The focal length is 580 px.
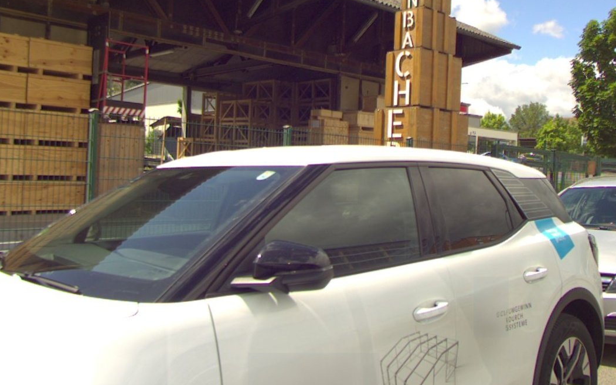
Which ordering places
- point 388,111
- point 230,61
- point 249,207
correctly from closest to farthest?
1. point 249,207
2. point 388,111
3. point 230,61

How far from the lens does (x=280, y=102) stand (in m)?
25.2

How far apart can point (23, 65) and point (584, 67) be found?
21.6 metres

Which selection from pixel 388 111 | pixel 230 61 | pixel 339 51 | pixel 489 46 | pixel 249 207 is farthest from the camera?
pixel 230 61

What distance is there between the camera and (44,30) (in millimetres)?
12641

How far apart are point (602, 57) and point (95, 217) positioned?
25.3m

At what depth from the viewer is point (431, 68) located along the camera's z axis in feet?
33.0

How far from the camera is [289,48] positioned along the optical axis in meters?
17.6

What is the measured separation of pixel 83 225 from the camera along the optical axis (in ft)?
8.68

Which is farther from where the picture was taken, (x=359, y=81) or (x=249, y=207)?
(x=359, y=81)

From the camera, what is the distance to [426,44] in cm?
1020

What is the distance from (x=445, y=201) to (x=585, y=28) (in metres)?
24.2

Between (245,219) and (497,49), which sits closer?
(245,219)

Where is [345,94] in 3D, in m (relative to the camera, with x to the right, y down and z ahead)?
(1.24, -3.14, 19.26)

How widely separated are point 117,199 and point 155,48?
725 inches

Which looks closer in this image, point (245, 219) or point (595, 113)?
point (245, 219)

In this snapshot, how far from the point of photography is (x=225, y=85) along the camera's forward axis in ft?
91.4

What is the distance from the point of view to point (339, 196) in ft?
8.09

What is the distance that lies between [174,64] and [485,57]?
1293cm

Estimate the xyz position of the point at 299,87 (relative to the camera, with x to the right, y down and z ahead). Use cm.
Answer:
(-41, -479, 2731)

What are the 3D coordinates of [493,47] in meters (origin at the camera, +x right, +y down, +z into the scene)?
(6.39, -4.81, 20.26)

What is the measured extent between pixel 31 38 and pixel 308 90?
15602mm

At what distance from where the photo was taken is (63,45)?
12110 millimetres
